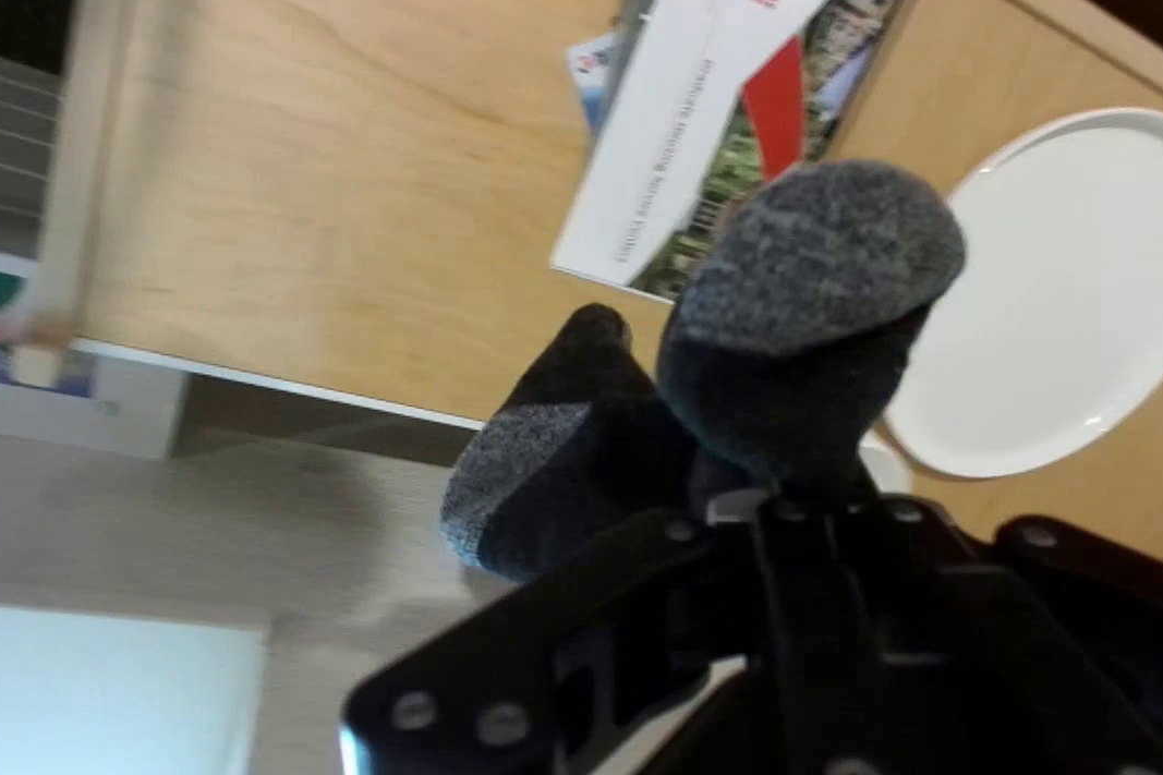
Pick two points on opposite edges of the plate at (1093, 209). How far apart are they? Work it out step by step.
Physical size ≈ 26.4 cm
Opposite edges: (1016, 472), (1125, 107)
Apparent size = √((1125 − 1016)² + (472 − 107)²) = 381 px
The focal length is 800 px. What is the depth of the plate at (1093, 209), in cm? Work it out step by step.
Distance = focal length × physical size / apparent size = 800 × 26.4 / 381 = 55.4 cm
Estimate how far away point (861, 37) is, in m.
0.46
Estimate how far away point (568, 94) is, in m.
0.44
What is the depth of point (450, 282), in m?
0.47
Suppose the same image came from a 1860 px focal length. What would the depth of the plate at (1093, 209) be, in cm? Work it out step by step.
Distance = focal length × physical size / apparent size = 1860 × 26.4 / 381 = 128.9 cm
